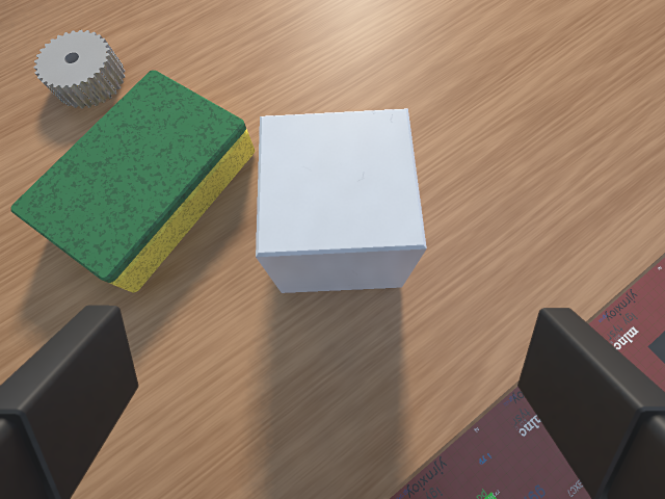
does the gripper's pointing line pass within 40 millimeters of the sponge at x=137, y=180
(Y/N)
N
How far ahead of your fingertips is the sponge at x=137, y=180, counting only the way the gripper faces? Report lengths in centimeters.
about 9.0 centimeters
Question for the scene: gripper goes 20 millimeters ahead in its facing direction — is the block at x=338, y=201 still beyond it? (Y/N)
Y
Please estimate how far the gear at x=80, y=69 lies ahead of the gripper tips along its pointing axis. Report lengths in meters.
about 0.152 meters
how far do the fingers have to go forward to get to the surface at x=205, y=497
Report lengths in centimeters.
about 1.8 centimeters
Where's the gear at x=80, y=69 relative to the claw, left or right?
left
